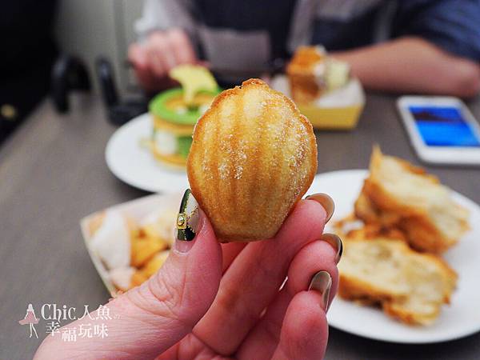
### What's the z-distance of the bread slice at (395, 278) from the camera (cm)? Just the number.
45.2

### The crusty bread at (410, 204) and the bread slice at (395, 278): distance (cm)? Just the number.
6.6

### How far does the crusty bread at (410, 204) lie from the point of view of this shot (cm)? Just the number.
49.1

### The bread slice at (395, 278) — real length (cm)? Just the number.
7.7

